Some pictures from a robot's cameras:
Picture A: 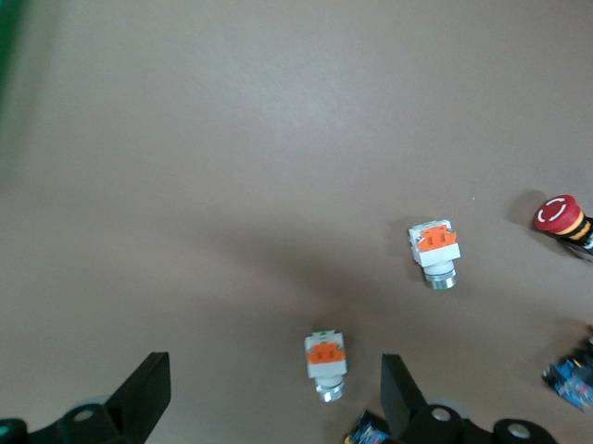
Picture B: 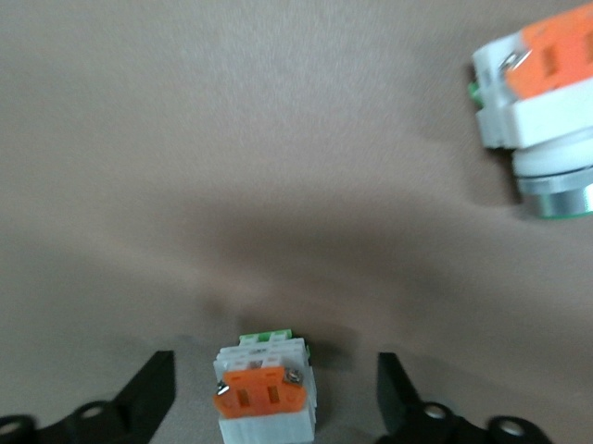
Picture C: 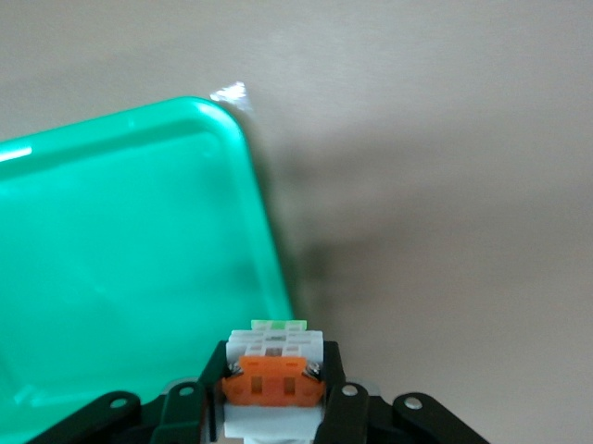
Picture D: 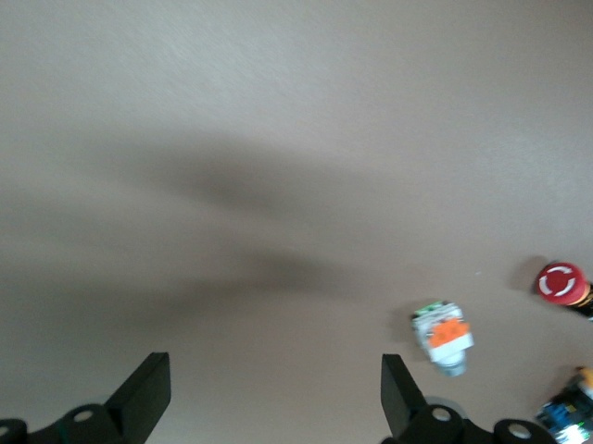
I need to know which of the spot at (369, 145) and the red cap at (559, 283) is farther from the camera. the red cap at (559, 283)
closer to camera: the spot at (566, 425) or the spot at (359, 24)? The spot at (359, 24) is closest.
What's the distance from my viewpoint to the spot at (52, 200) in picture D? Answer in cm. It's roughly 23.8 cm from the lens.
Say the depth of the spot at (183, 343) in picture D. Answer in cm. Maybe 28.8 cm.
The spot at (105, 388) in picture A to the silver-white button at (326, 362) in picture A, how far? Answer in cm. Best guess: 25.1 cm.
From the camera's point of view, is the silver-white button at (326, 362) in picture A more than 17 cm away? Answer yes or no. yes
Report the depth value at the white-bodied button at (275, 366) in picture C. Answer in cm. That's 12.6 cm.
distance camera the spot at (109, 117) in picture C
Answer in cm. Looks like 23.8 cm.
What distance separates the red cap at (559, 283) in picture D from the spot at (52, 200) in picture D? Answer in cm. 40.4 cm or so.
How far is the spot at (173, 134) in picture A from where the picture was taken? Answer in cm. That's 34.7 cm.
